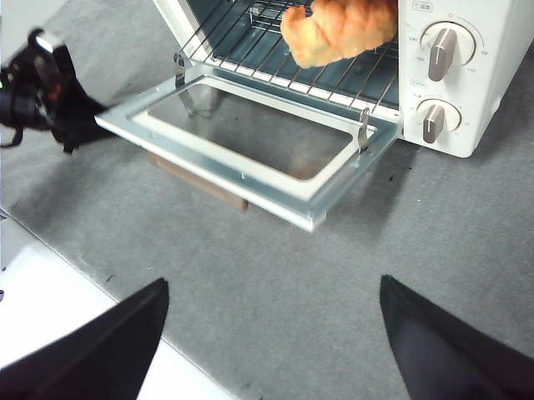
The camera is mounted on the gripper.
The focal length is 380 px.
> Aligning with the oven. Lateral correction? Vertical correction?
right by 15.6 centimeters, then up by 4.4 centimeters
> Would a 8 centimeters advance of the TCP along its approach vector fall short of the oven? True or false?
true
